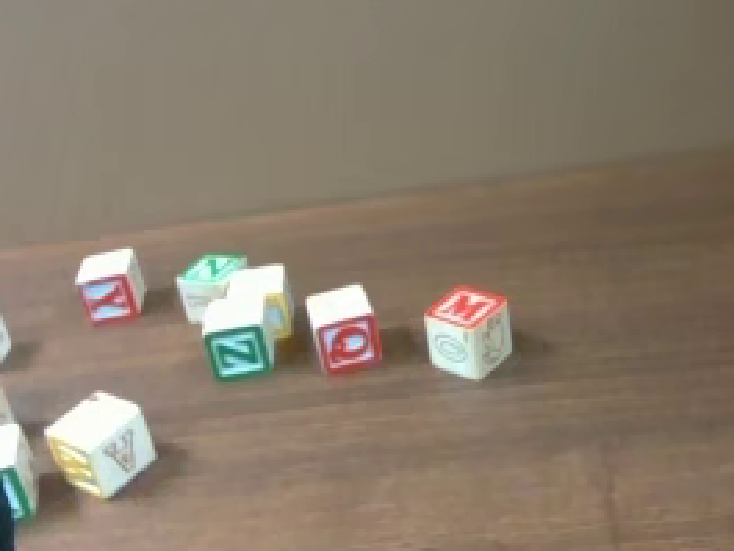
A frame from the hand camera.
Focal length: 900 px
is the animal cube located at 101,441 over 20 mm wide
yes
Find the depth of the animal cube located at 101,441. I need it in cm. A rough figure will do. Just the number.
38
